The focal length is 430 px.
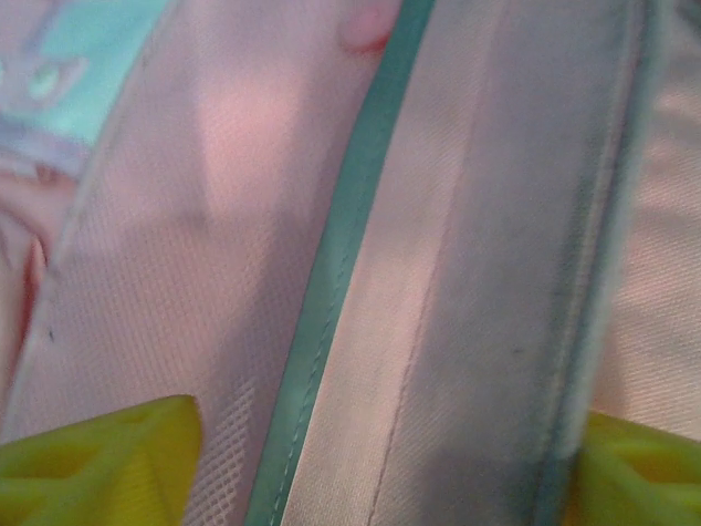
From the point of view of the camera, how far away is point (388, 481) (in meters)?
0.083

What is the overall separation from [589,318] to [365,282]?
4.5cm

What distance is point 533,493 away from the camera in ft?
0.247

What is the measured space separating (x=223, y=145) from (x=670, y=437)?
126mm

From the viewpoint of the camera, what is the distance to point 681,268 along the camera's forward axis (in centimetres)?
9.6

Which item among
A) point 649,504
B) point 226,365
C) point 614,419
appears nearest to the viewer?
point 649,504

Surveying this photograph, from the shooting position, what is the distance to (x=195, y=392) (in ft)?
0.340

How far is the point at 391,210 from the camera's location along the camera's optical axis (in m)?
0.102

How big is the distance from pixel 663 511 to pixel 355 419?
5.2 centimetres

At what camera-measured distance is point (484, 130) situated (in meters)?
0.104

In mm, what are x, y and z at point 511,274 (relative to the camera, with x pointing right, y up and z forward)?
(34, -2, 90)

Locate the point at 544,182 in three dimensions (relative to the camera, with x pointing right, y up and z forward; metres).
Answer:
(0.043, 0.018, 0.094)

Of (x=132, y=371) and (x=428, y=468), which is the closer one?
(x=428, y=468)

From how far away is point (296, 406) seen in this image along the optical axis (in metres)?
0.092

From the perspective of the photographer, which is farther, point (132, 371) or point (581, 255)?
point (132, 371)

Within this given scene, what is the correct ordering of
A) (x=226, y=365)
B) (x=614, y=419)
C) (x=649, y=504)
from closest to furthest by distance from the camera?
(x=649, y=504) < (x=614, y=419) < (x=226, y=365)

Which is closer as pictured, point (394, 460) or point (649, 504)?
point (649, 504)

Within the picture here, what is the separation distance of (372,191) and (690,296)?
2.95 inches

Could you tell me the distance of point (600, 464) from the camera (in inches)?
2.49

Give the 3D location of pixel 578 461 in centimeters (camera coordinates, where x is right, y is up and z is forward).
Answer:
(3.7, -3.2, 6.9)

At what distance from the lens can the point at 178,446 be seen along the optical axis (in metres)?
0.084

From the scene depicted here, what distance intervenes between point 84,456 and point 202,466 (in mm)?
30
